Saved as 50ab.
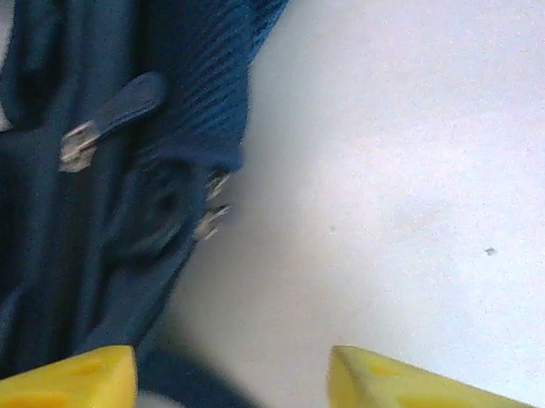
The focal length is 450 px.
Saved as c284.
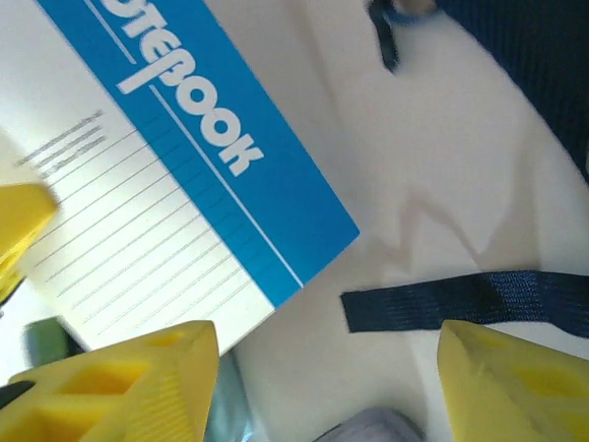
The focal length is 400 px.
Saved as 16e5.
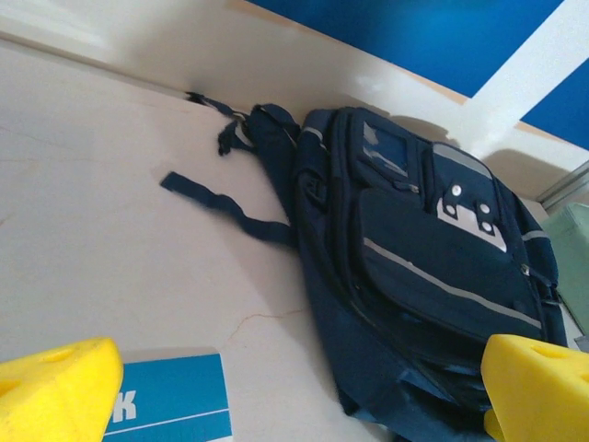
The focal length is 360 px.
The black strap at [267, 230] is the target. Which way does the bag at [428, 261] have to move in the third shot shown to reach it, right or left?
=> left
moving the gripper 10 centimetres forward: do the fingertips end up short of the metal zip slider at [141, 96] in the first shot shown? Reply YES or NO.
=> NO
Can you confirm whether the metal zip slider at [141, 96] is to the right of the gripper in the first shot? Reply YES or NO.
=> NO
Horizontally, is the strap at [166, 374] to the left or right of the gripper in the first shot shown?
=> left
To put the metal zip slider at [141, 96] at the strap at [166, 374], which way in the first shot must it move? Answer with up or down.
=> down
